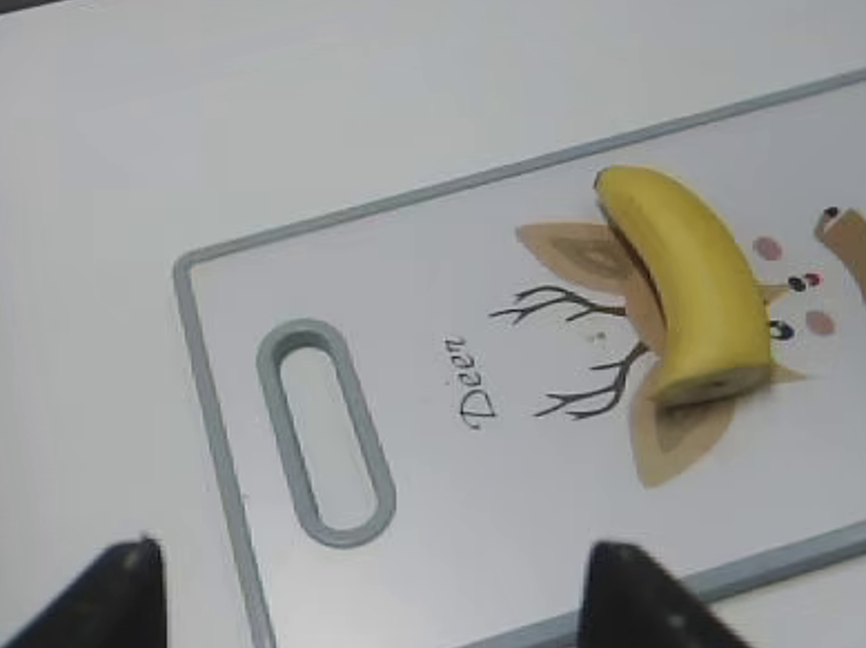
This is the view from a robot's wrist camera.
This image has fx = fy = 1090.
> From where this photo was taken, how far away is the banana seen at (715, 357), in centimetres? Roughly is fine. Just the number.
41
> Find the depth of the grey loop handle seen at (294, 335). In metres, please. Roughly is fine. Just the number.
0.47
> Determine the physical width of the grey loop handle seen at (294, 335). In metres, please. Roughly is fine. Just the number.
0.04
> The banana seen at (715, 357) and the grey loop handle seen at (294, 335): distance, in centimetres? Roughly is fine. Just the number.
17
